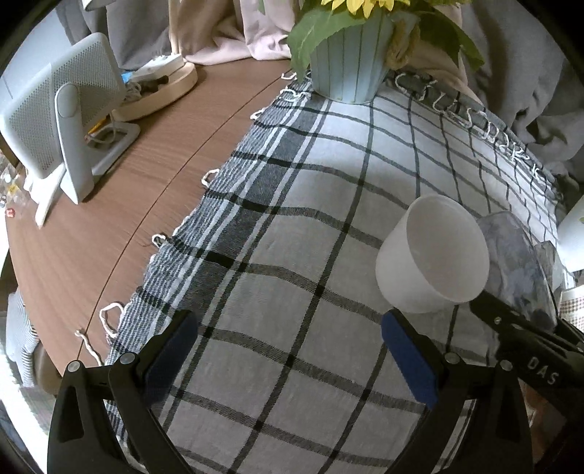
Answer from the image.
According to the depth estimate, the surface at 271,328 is 14.6 centimeters from the camera.
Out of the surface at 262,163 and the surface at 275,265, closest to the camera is the surface at 275,265.
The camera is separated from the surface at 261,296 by 15.4 centimeters.
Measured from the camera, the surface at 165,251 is 16.5 centimeters away.
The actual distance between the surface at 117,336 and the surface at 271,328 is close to 13.3 centimeters.
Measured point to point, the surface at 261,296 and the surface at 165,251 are 8.9 centimeters apart.
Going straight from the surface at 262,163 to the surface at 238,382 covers 18.6 centimeters.
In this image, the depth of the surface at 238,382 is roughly 13.0 centimeters.
